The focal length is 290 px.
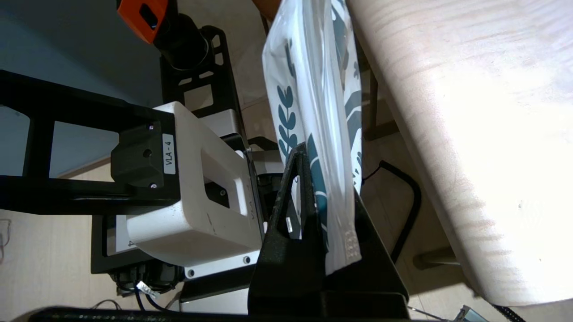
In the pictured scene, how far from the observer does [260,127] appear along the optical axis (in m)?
1.251

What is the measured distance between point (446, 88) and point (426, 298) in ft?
2.671

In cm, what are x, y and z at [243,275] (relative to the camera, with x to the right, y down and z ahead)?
(-7.1, 18.2, 45.4)

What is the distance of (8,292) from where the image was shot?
132.5cm

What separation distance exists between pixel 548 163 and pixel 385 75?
16.9 cm

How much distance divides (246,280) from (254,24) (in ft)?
4.414

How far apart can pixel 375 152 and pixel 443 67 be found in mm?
799

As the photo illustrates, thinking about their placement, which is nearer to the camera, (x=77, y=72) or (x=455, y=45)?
(x=455, y=45)

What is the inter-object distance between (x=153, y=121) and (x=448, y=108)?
28.2 cm

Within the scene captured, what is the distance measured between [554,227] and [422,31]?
0.215 meters

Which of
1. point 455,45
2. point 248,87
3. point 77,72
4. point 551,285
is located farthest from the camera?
point 248,87

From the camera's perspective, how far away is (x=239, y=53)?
1429mm

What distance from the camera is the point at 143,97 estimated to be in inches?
43.04

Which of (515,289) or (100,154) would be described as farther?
(100,154)

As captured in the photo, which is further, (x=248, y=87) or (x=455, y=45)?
(x=248, y=87)

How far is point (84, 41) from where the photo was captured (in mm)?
823

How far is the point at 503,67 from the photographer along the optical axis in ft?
0.879

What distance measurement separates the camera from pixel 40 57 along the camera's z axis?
2.707 ft

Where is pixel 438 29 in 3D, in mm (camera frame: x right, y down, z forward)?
(156, -137, 296)

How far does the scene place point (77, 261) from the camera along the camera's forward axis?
4.172ft

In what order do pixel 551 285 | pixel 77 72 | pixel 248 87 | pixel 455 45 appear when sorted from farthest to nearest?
pixel 248 87
pixel 77 72
pixel 455 45
pixel 551 285

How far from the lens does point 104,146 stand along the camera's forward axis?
131.9 cm

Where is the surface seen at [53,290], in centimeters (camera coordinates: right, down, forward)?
(-104.3, 57.6, 125.7)
